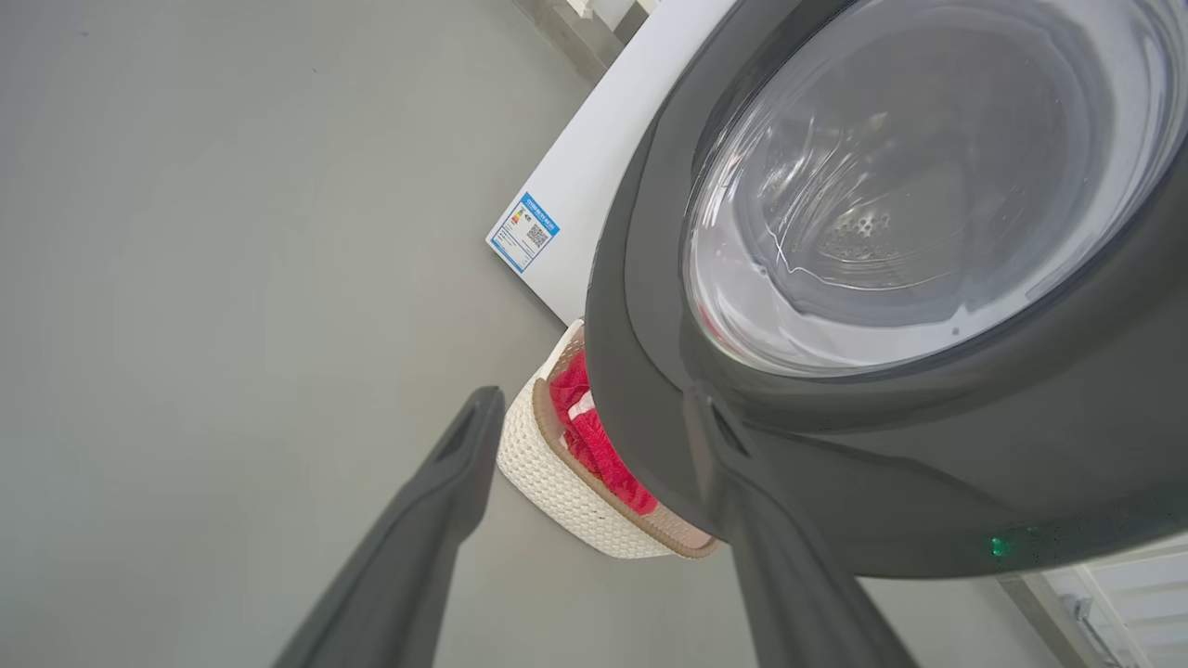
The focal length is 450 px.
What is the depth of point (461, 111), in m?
0.836
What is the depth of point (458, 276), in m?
0.649
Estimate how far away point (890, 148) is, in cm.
45.9
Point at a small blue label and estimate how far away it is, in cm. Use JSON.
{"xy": [525, 233], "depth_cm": 65.2}
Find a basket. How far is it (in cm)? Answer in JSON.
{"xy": [628, 534], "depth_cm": 48.7}
